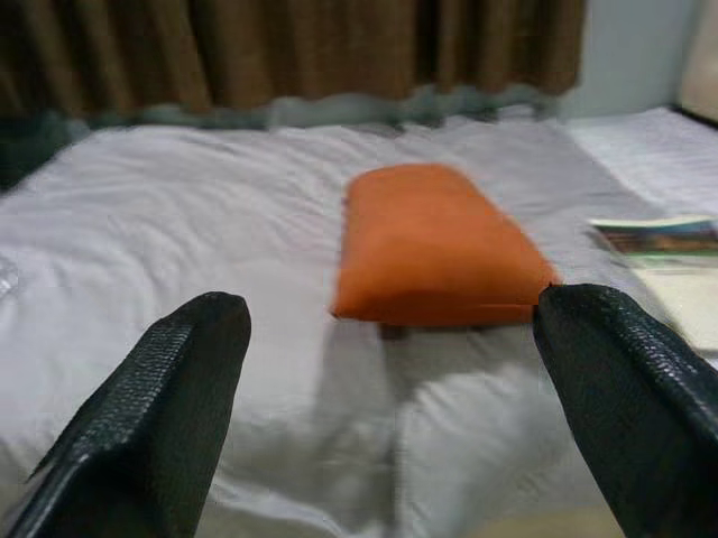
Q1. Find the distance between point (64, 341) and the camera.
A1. 58.0 centimeters

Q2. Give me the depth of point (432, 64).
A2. 114.1 centimeters

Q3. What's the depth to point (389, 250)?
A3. 48.4 centimeters

